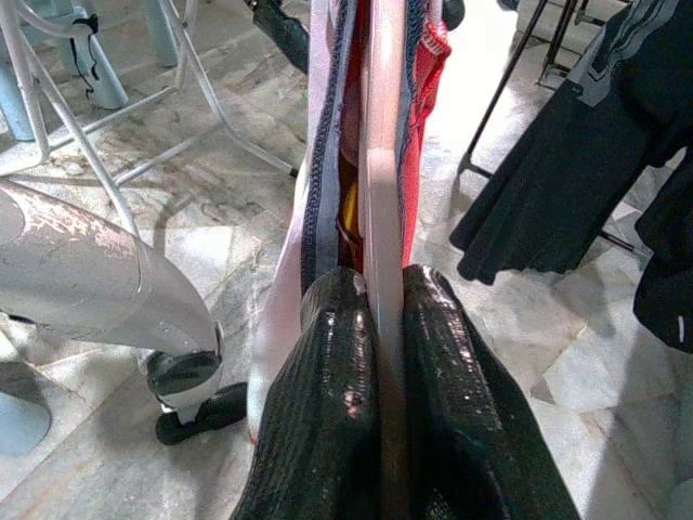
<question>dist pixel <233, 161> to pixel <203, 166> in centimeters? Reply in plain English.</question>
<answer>The distance separating pixel <233, 161> and pixel <203, 166> is roughly 8 cm.</answer>
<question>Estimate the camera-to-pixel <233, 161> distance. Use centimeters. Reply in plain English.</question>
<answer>The range from the camera to pixel <233, 161> is 121 cm.</answer>
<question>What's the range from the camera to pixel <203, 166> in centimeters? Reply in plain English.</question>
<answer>The z-distance from the camera to pixel <203, 166> is 120 cm.</answer>
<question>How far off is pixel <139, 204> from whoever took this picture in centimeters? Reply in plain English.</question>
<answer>From the lens, pixel <139, 204> is about 110 cm away.</answer>
